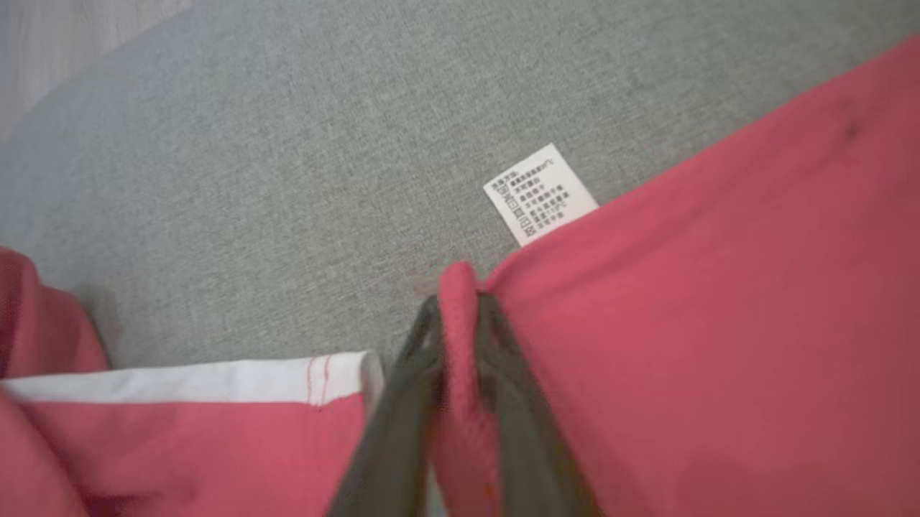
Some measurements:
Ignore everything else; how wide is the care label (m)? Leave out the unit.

0.026

